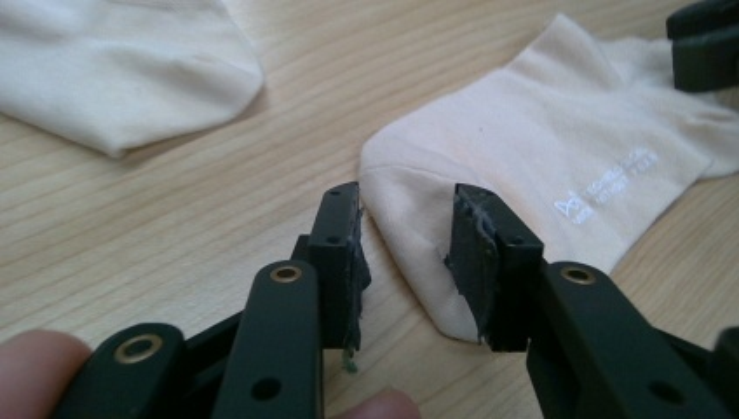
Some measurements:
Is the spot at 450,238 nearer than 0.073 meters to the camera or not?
No
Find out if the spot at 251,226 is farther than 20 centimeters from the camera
No
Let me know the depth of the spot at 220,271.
10.0 centimeters
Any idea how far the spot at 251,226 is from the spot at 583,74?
14.7 centimeters
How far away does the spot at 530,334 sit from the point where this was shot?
7.3 centimeters
